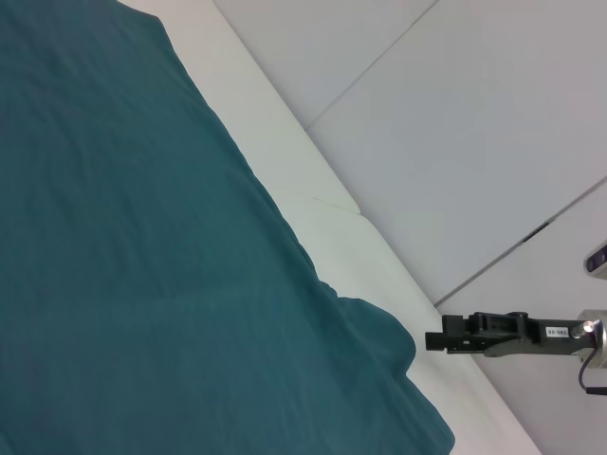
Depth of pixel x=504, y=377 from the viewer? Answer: roughly 0.818 m
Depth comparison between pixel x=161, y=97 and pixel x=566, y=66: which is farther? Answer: pixel x=566, y=66
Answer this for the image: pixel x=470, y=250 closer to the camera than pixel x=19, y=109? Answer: no
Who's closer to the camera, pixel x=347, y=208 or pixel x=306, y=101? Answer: pixel x=347, y=208
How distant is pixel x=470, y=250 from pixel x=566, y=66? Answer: roughly 0.283 m
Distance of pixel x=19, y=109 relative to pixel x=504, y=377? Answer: roughly 0.703 m
